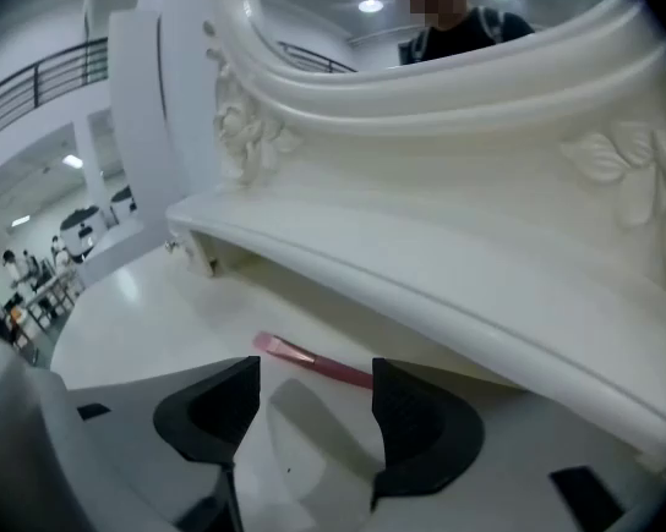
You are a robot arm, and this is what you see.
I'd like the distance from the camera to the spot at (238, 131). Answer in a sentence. From the viewpoint of this photo, the spot at (238, 131) is 218 mm away.
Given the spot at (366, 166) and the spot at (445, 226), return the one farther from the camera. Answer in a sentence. Of the pair the spot at (366, 166) and the spot at (445, 226), the one farther out is the spot at (366, 166).
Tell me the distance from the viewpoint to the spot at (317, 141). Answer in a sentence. The depth at the spot at (317, 141) is 164 mm.
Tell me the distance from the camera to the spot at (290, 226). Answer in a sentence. The camera's distance to the spot at (290, 226) comes out to 96 mm.
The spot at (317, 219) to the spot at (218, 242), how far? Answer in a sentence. Going straight from the spot at (317, 219) to the spot at (218, 242) covers 180 mm.
